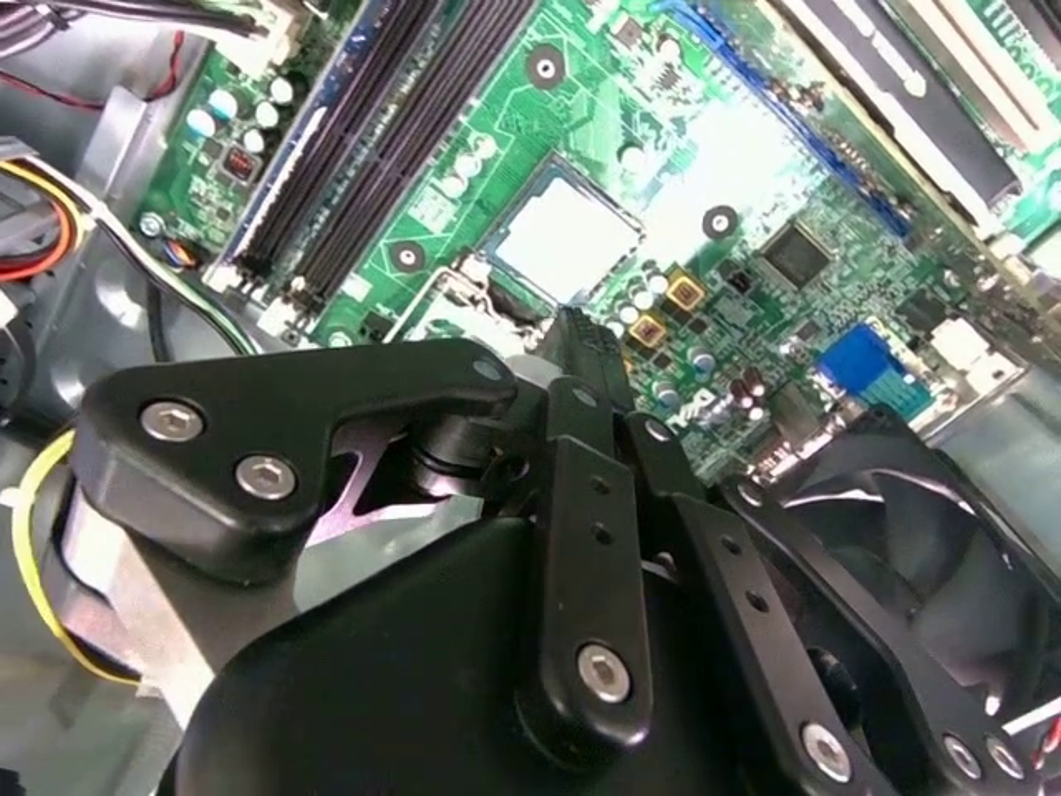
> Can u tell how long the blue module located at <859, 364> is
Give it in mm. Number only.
38
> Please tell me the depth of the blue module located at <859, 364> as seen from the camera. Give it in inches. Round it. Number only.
9
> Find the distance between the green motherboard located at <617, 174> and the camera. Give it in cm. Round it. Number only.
21
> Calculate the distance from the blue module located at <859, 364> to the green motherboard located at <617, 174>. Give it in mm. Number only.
107
